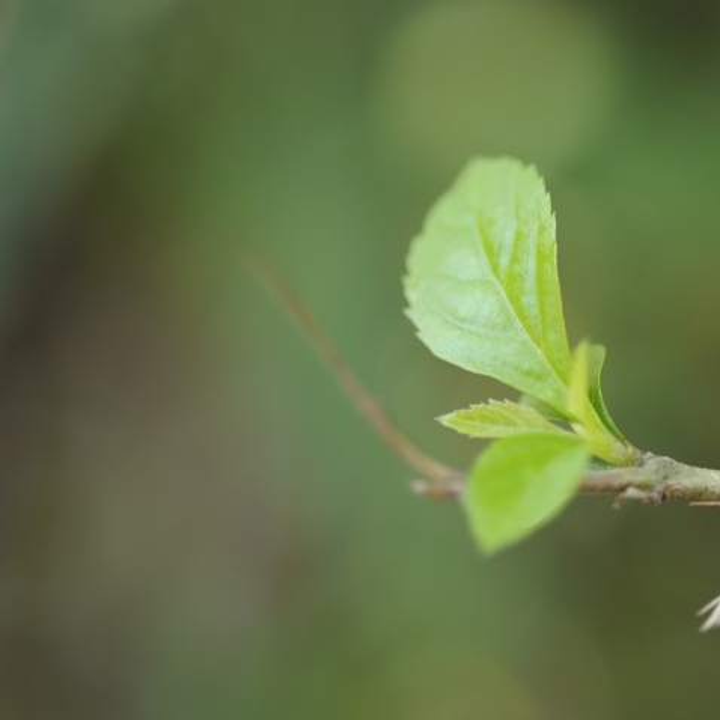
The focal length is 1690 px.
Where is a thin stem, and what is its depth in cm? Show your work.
Pixel: (350, 378)
Edges: (247, 255), (446, 493)
Apparent span = √((446 - 247)² + (493 - 255)²) = 310 px
True span ≈ 2.6 cm
Distance from the camera = focal length · true span / apparent span = 1690 · 2.6 / 310 = 14.2 cm
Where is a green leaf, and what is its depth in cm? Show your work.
Pixel: (493, 279)
Edges: (472, 161), (520, 390)
Apparent span = √((520 - 472)² + (390 - 161)²) = 234 px
True span ≈ 2.4 cm
Distance from the camera = focal length · true span / apparent span = 1690 · 2.4 / 234 = 17.3 cm
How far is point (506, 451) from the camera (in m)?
0.149
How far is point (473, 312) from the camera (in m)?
0.177
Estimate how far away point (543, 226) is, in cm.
17.4
